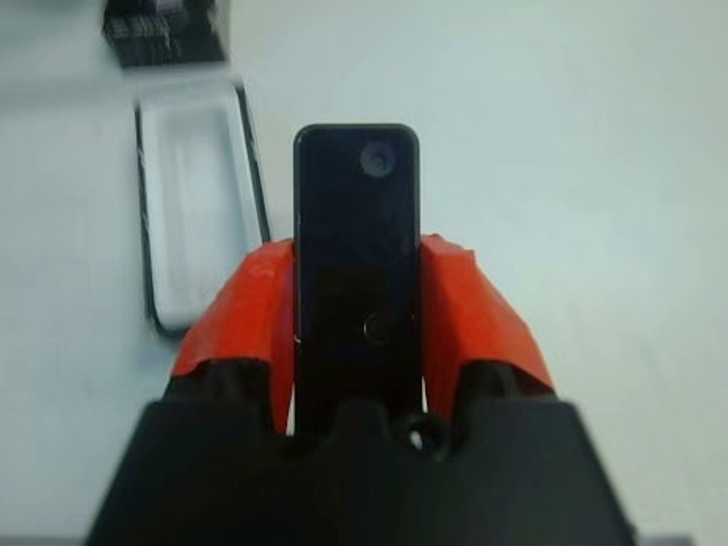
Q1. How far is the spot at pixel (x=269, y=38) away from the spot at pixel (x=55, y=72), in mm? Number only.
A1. 107

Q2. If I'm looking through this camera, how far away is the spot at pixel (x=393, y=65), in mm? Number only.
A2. 239

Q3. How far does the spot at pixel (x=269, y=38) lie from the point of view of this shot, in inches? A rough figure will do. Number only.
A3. 10

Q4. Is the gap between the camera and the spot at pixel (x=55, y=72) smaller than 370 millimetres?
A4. Yes

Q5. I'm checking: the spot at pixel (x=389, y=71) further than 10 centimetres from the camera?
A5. Yes

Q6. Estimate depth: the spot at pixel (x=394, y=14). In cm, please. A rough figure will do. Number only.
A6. 25

